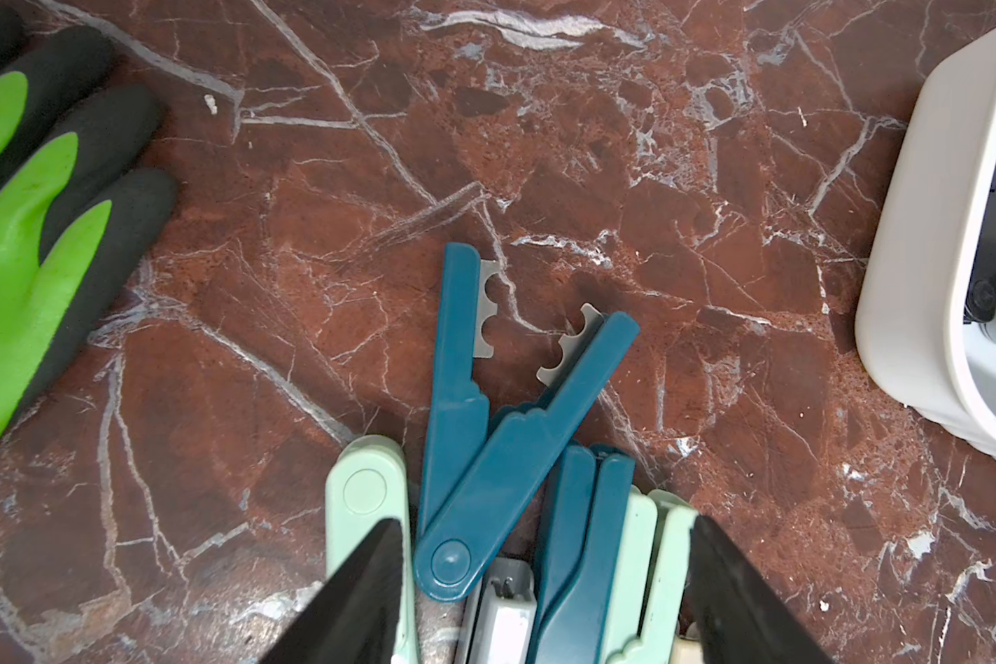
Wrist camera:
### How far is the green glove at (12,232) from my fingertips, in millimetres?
221

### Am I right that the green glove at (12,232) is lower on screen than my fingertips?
no

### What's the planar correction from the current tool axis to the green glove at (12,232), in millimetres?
196 left, then 24 up

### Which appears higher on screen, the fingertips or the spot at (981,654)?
the fingertips

